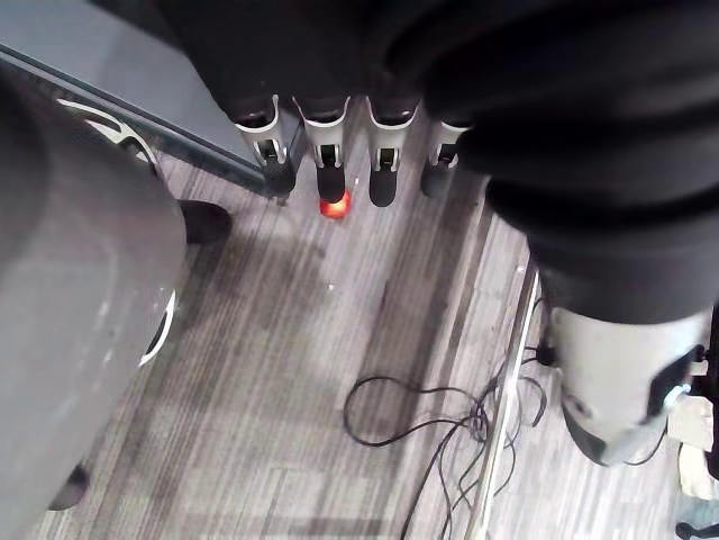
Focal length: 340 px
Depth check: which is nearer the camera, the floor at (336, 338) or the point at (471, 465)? the floor at (336, 338)
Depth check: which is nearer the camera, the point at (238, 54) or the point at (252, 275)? the point at (238, 54)
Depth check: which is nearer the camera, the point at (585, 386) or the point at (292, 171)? the point at (585, 386)
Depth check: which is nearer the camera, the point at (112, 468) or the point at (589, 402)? the point at (589, 402)
